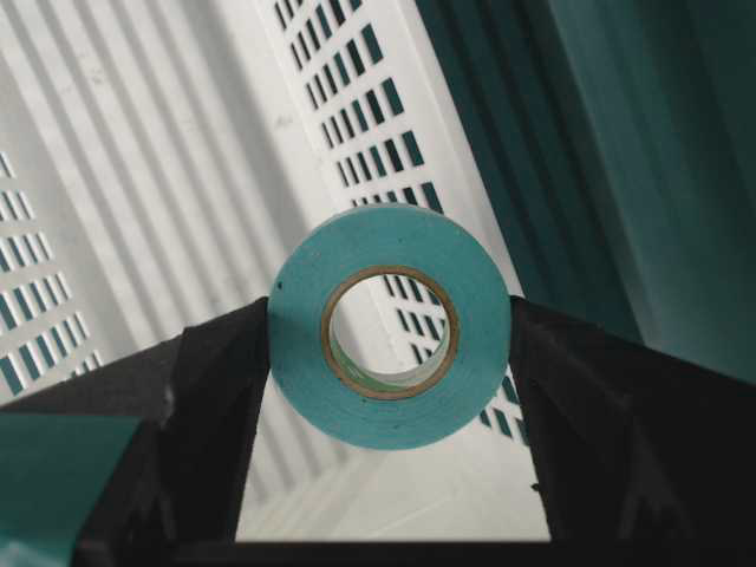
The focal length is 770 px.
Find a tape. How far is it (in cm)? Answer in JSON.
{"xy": [373, 410], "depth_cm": 15.6}
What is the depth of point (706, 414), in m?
0.090
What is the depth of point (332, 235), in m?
0.146
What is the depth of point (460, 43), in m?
0.321
